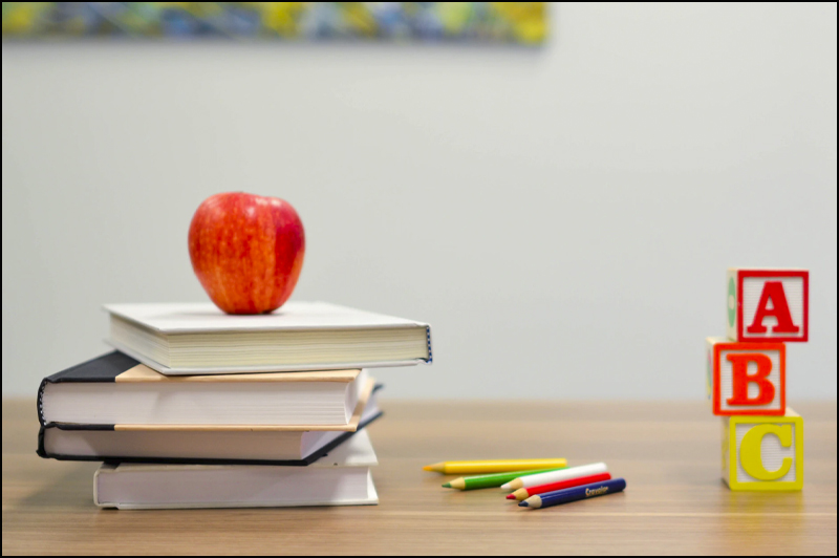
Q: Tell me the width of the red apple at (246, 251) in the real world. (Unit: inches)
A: Looks like 3.2 inches.
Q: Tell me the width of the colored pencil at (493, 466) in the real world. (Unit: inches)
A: Looks like 0.3 inches.
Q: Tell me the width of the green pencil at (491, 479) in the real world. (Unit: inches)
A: Looks like 0.3 inches.
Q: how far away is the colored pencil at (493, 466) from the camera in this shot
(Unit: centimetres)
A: About 70.4 centimetres.
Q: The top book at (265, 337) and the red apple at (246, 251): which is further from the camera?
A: The red apple sits farther back.
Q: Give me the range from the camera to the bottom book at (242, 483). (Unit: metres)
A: Close to 0.638 metres.
